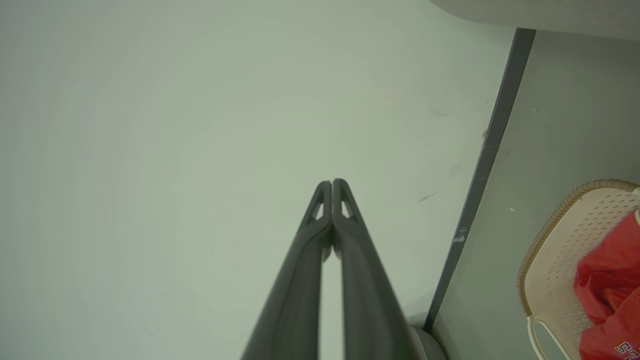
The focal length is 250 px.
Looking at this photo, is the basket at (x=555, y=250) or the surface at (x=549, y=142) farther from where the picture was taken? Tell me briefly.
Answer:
The surface at (x=549, y=142) is further.
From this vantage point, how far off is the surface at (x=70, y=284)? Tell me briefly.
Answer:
Depth: 59 cm.
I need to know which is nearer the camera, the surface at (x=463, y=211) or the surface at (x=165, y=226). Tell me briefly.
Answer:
The surface at (x=165, y=226) is closer.
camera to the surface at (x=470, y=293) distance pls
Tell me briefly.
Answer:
It's roughly 79 cm from the lens.
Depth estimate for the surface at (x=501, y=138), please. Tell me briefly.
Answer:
Its depth is about 59 cm.
